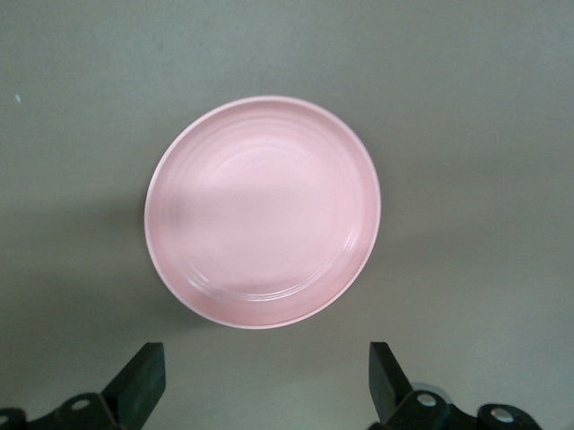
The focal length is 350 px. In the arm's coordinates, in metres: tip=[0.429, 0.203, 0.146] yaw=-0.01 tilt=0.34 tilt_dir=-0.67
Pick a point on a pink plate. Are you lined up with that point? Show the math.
Pink plate: pixel (264, 201)
Where the gripper would land: (231, 242)
Gap right in the picture ≈ 0.031 m
Gap up in the picture ≈ 0.034 m
Picture right, in the arm's axes = (cos(yaw), sin(yaw)) = (cos(-0.01), sin(-0.01)) = (1.000, -0.010)
Picture up, in the arm's axes = (-sin(yaw), cos(yaw)) = (0.010, 1.000)
Move = gap right · picture right + gap up · picture up = 0.031 · (1.000, -0.010) + 0.034 · (0.010, 1.000) = (0.031, 0.034) m
Goal = tip + move = (0.429, 0.203) + (0.031, 0.034) = (0.460, 0.237) m
Distance to move = √(0.031² + 0.034²) = 0.046 m
Lined up (within 0.02 m)? 0.046 ≥ 0.02, so no
